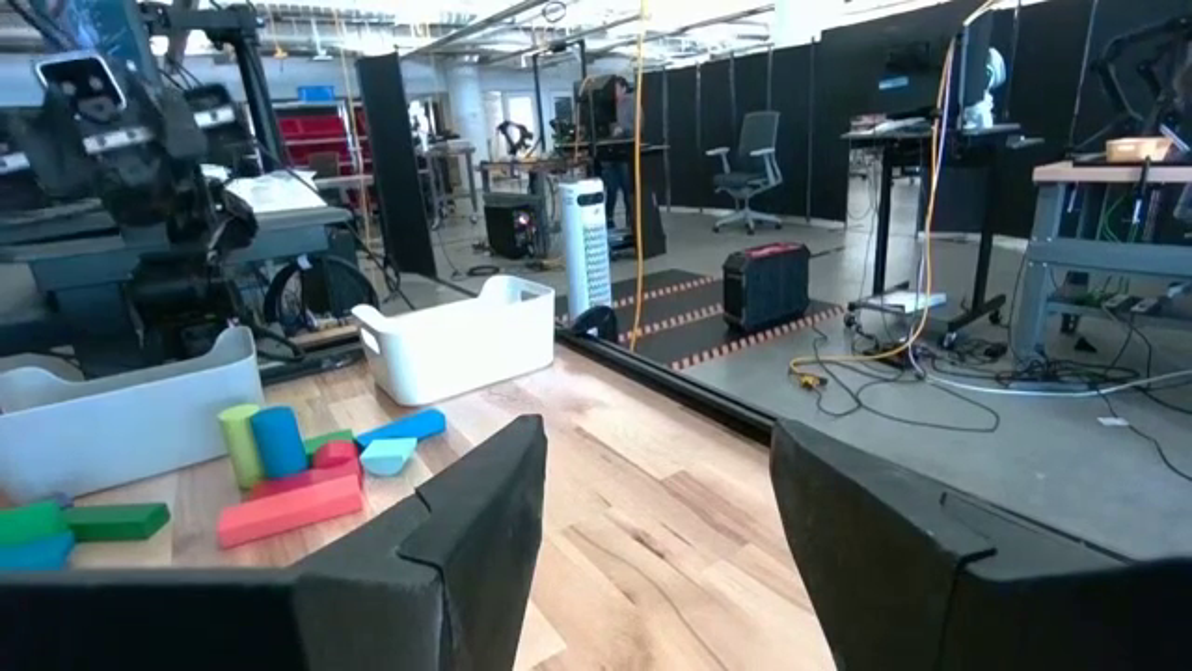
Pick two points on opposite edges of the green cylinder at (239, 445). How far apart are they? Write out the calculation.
Real span ~ 6.7 cm
Endpoints: (239, 405), (241, 487)
Apparent span = sqrt((241 - 239)**2 + (487 - 405)**2) = 82 px
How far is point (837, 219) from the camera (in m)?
4.928
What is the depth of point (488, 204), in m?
5.106
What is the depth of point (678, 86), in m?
5.439
